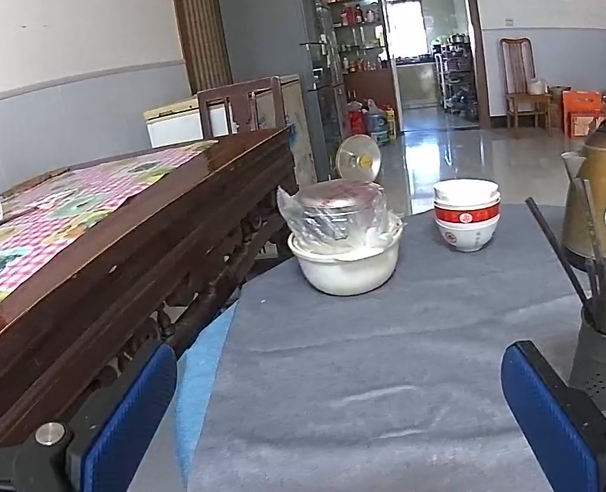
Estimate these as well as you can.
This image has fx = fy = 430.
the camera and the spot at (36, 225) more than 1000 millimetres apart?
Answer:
No.
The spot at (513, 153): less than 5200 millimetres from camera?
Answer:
Yes.
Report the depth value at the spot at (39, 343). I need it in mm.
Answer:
355 millimetres.
